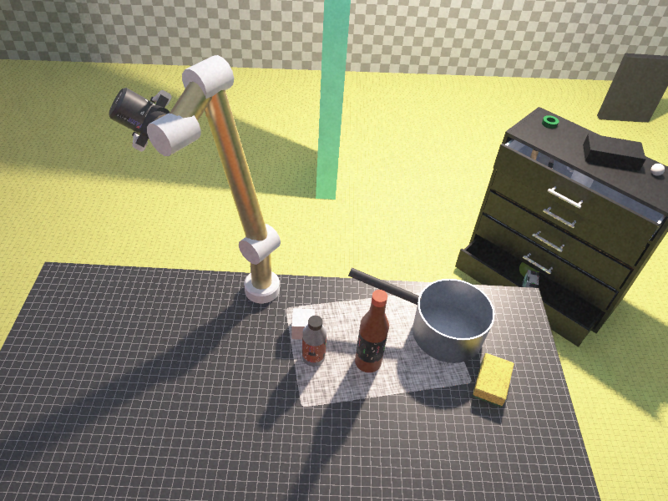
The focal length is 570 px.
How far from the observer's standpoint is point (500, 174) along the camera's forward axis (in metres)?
2.13

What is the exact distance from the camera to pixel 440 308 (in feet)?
4.54

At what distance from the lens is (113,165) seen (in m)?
2.75

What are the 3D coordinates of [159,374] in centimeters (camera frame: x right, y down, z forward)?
(-37.4, 26.5, 122.2)

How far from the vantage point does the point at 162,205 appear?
257.7 cm

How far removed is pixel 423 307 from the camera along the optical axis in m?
1.37

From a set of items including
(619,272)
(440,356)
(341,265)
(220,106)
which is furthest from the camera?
(341,265)

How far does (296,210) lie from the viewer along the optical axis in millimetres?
2608

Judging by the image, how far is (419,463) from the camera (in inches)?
44.07

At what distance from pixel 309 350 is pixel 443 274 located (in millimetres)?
1282

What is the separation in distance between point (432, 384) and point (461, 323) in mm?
185

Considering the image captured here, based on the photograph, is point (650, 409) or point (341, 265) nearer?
point (650, 409)

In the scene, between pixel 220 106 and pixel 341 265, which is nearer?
pixel 220 106

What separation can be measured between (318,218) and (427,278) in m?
0.57

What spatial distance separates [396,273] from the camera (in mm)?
2373

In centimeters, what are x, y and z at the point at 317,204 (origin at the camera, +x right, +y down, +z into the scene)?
(-7.5, -21.0, 263.9)

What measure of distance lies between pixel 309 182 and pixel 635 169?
55.24 inches

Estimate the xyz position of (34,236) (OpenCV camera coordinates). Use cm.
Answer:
(-126.0, -5.8, 240.3)

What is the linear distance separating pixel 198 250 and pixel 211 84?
1449 mm

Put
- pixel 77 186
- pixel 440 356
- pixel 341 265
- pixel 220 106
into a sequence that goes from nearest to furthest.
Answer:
pixel 220 106, pixel 440 356, pixel 341 265, pixel 77 186

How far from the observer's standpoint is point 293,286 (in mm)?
1410

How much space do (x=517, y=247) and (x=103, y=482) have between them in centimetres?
171.7

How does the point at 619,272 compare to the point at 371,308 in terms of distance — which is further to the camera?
the point at 619,272
